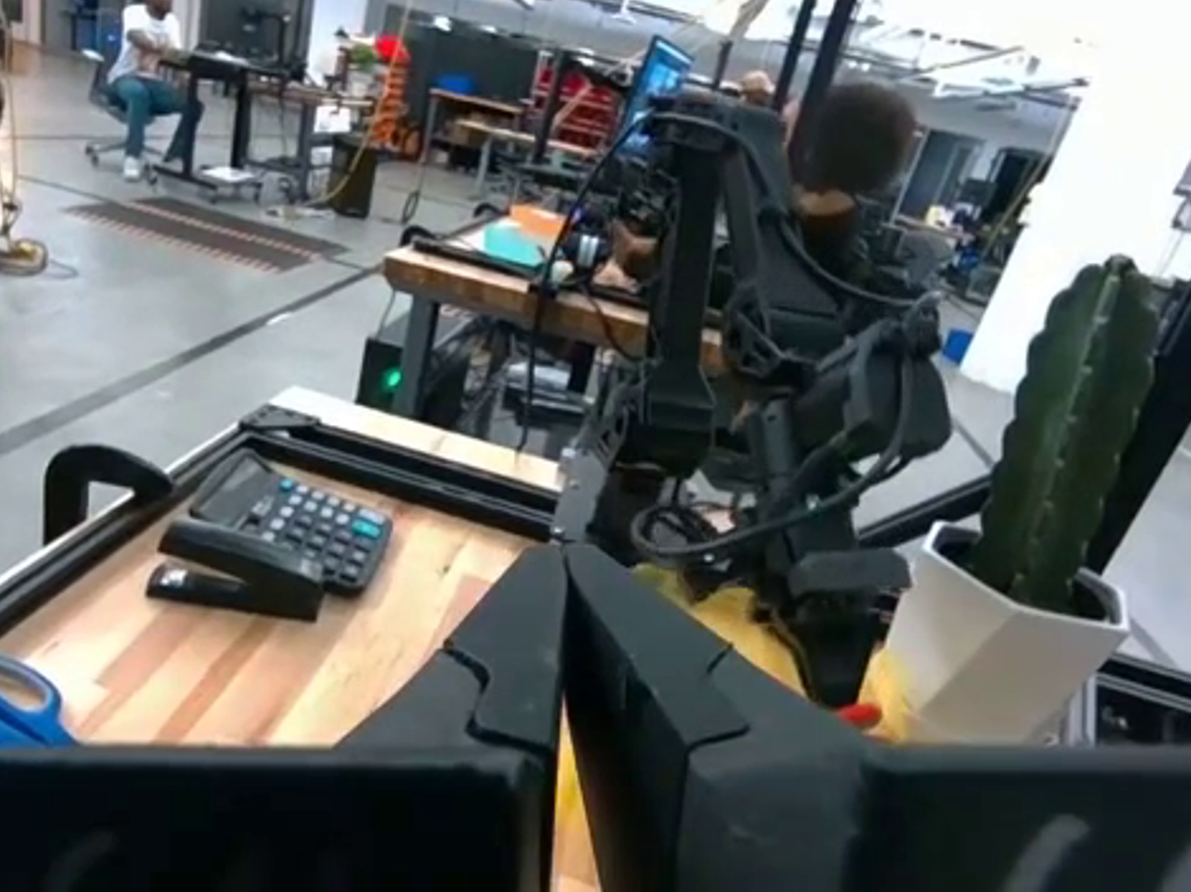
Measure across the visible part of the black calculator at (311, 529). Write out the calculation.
Real size ≈ 15.0 cm
Opposite edges: (211, 479), (378, 563)
Size in pixels = √((378 - 211)² + (563 - 479)²) = 187 px
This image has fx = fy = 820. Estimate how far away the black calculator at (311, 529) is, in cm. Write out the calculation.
Depth = focal length × real size / size in pixels = 820 × 15.0 / 187 = 65.8 cm
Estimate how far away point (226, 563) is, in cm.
57.2
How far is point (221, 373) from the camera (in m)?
3.228
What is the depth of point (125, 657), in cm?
51.4
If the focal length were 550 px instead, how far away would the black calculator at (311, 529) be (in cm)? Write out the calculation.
Depth = focal length × real size / size in pixels = 550 × 15.0 / 187 = 44.1 cm
